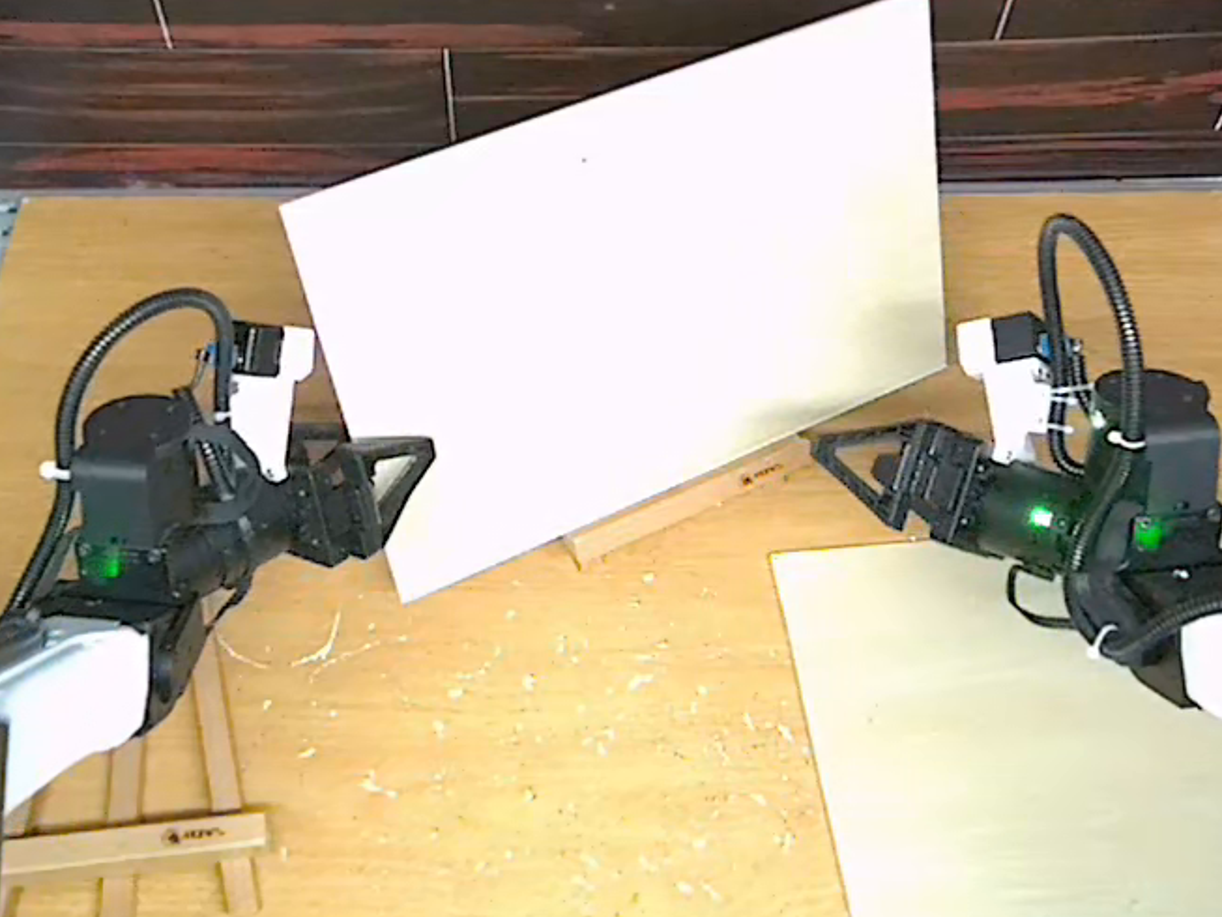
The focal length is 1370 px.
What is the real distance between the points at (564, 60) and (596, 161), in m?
0.300
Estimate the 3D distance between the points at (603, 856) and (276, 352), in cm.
37.7
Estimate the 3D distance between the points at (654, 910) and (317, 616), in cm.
30.0
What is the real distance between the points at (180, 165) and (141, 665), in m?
0.652
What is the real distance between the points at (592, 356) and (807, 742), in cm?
30.1
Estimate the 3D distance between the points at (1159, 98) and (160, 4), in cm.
83.6
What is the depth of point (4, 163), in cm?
123.4
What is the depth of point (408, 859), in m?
0.863
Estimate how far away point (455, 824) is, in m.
0.878
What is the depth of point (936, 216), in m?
0.976
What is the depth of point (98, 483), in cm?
69.6
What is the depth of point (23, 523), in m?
0.714
